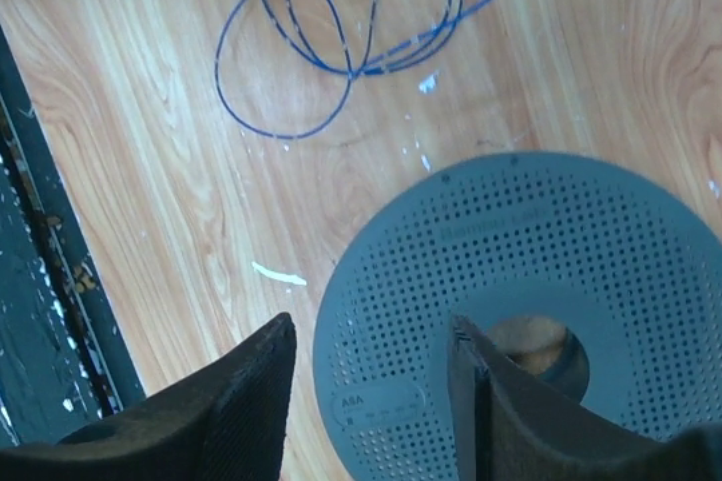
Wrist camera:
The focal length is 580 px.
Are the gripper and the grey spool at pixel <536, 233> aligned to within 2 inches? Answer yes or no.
no
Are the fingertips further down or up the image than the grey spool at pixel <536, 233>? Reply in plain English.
In the image, the fingertips appear further down.
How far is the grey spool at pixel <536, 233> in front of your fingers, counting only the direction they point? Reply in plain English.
Ignoring sideways offset, the grey spool at pixel <536, 233> is ahead of the fingertips along the gripper's axis by 8.7 centimeters.
